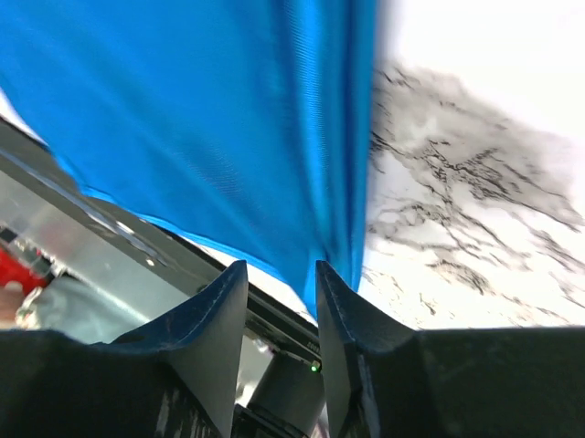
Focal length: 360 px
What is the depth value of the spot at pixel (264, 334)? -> That's 35.9 cm.
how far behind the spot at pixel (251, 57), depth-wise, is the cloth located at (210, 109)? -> Approximately 2.8 cm.
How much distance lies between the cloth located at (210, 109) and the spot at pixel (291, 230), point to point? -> I'd say 6.9 cm.
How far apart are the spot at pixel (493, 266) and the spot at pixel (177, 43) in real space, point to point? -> approx 14.4 cm
